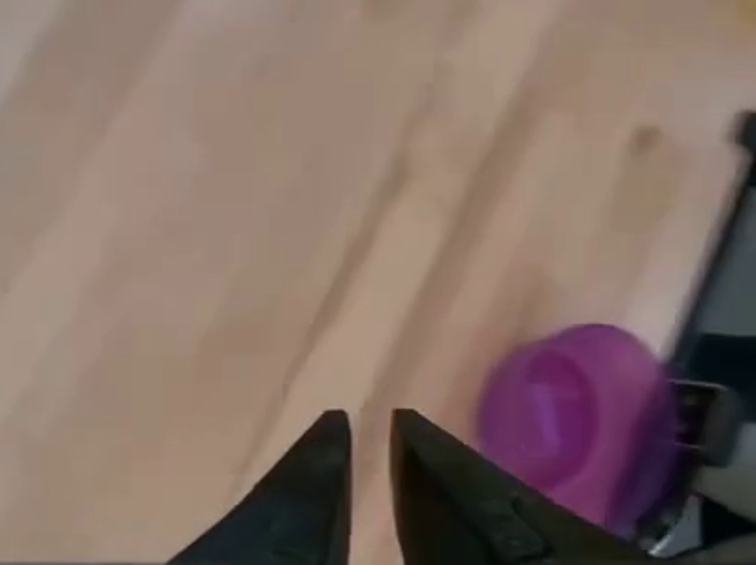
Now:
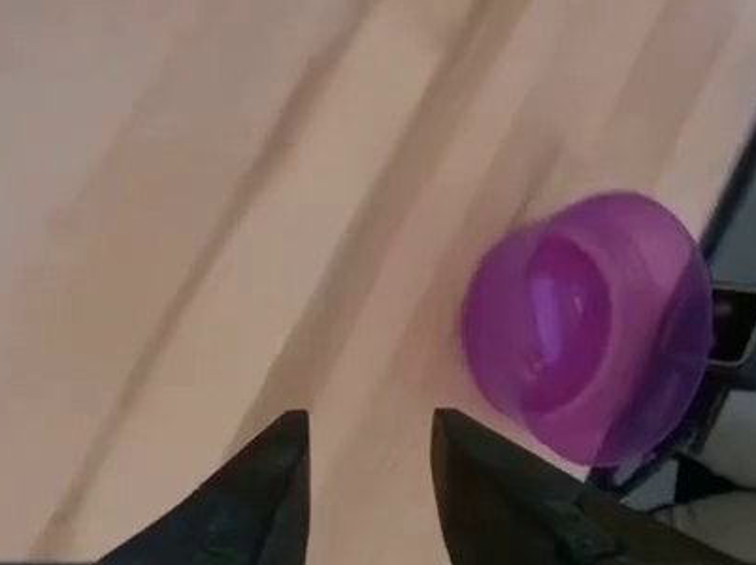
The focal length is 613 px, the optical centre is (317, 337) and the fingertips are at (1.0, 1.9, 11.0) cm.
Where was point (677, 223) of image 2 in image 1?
[644, 346]
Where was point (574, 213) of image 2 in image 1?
[561, 337]
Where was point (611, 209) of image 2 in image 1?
[591, 332]
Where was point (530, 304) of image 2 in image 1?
[532, 402]
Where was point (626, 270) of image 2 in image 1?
[607, 376]
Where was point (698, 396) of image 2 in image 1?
[673, 471]
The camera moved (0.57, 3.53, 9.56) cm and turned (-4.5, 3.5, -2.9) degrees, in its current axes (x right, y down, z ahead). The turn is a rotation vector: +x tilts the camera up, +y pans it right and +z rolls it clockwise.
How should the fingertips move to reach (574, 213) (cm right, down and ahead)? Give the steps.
Match in image 1: (561, 337)
Lens distortion: small
With the camera's turn undone = (561, 337) rotated by (4.5, -3.5, 2.9) degrees = (520, 300)
Parallax in y = 300 - 213 = 87 px
Pixels from centre = 300 - 337 = -37 px
Depth = (focal length * move down - pixels from centre * move ahead) / parallax = (613 * 3.53 - (-37) * 9.56) / 87 = (2163.89 - (-353.72)) / 87 = 2517.61 / 87 = 28.9 cm
Right of the camera = (x - centre x) * depth / focal length = (574 - 317) * 28.9 / 613 = 12.1 cm
Down from the camera = (y - centre y) * depth / focal length = (213 - 337) * 28.9 / 613 = -5.8 cm
Offset = (right, down, depth) - fingertips = (12.1, -5.8, 28.9) - (1.0, 1.9, 11.0) = (11.1, -7.7, 17.9) cm
Between the fingers? no
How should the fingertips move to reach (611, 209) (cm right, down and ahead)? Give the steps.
Match in image 1: (591, 332)
Lens distortion: small
With the camera's turn undone = (591, 332) rotated by (4.5, -3.5, 2.9) degrees = (549, 297)
Parallax in y = 297 - 209 = 88 px
Pixels from centre = 297 - 337 = -40 px
Depth = (focal length * move down - pixels from centre * move ahead) / parallax = (613 * 3.53 - (-40) * 9.56) / 88 = (2163.89 - (-382.4)) / 88 = 2546.29 / 88 = 28.9 cm
Right of the camera ≈ 14.0 cm
Down from the camera ≈ -6.1 cm
Offset = (right, down, depth) - fingertips = (14.0, -6.1, 28.9) - (1.0, 1.9, 11.0) = (13.0, -8.0, 17.9) cm
Between the fingers? no
